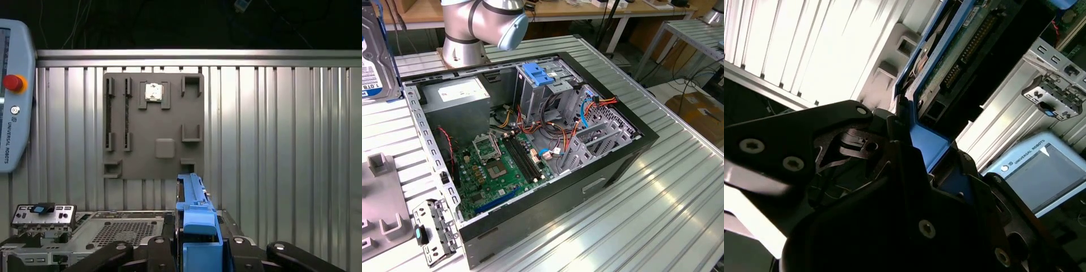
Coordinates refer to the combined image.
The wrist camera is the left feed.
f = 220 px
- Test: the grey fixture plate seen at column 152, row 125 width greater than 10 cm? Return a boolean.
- true
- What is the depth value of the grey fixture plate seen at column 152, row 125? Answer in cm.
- 46.0 cm
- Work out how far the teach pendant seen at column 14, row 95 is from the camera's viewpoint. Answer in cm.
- 42.6 cm
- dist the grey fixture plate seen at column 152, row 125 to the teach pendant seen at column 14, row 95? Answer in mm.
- 270 mm
